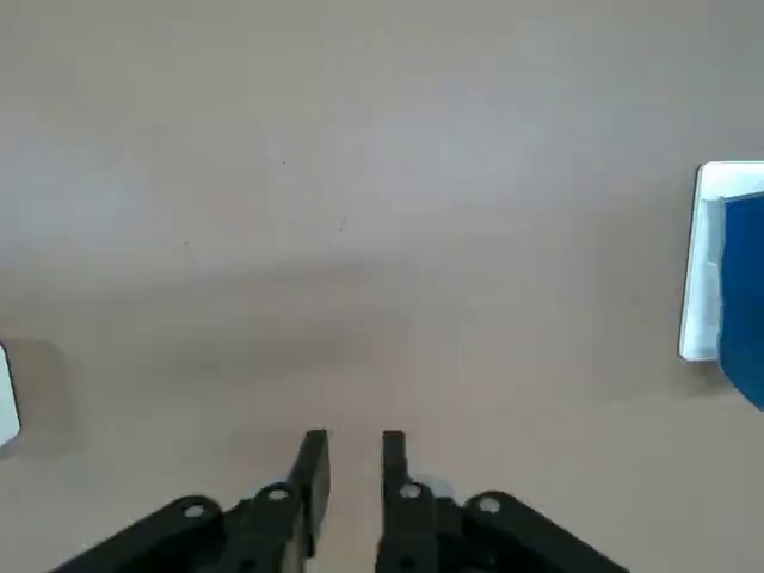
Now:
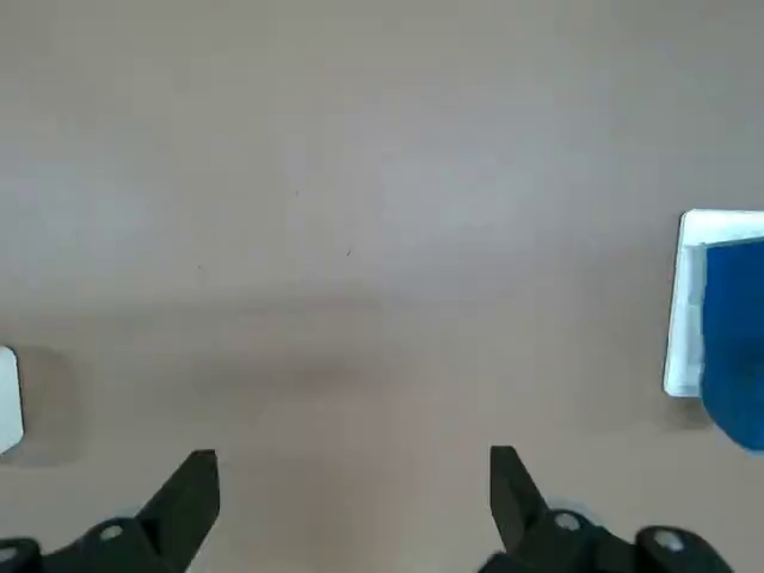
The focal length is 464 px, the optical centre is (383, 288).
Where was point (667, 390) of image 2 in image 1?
[684, 355]
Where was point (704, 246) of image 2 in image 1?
[723, 200]
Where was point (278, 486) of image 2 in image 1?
[283, 469]
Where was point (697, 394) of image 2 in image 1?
[716, 357]
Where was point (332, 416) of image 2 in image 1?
[334, 396]
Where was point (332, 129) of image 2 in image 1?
[317, 92]
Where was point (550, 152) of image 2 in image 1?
[554, 105]
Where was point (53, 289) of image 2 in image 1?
[35, 279]
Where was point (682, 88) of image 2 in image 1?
[698, 25]
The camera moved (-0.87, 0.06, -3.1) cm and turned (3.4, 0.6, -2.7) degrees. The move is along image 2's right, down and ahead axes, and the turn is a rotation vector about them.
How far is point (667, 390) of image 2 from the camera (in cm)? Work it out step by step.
Same point in image 1: (684, 355)
Lens distortion: small
Without the rotation = (684, 355) rotated by (-3.4, -0.6, 2.7) degrees = (676, 397)
Parallax in x = 676 − 667 = 9 px, too small to triangulate
Estimated depth ≈ 59.7 cm
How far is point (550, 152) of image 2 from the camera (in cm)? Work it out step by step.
Same point in image 1: (554, 105)
Lens distortion: small
Without the rotation = (554, 105) rotated by (-3.4, -0.6, 2.7) degrees = (553, 145)
Parallax in y = 145 − 152 = -7 px, too small to triangulate
Estimated depth ≈ 57.0 cm
